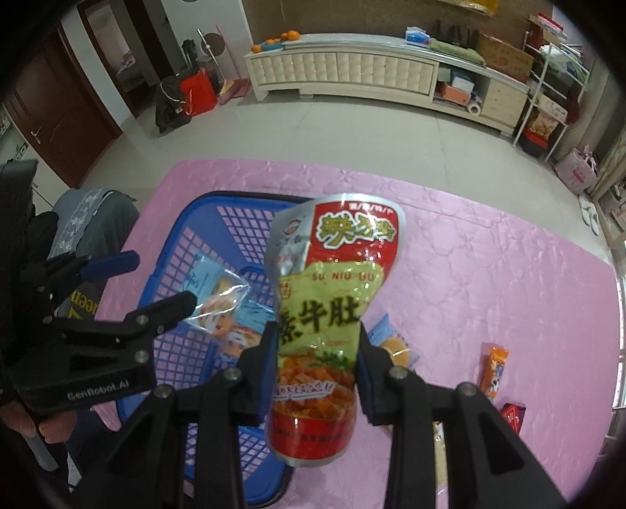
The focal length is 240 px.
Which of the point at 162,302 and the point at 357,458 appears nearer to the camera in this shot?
the point at 162,302

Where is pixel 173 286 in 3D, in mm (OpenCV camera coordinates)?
(-143, 20, 214)

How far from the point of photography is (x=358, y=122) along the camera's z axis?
1.067 m

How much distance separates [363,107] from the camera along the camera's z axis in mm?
1125

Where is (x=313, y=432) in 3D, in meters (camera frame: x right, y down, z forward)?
(0.000, 0.070, 0.083)

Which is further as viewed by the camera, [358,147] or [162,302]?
[358,147]

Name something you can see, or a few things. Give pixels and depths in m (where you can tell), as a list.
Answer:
- red packet (513, 417)
- round pastry packet (395, 349): 0.231 m
- orange stick packet (495, 368): 0.206 m

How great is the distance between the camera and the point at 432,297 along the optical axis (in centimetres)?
27.2

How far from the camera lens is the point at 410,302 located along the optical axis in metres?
0.274

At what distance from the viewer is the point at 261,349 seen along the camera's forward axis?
91 mm

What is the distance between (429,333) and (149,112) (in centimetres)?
302.0

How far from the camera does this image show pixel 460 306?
0.858 ft

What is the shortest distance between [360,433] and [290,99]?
1.632m

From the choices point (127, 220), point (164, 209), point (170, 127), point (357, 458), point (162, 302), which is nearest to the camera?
point (162, 302)

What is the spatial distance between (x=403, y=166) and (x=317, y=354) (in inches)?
40.04

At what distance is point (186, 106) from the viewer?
1.257m

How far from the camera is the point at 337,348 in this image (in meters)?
0.092

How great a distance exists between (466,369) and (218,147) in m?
1.404
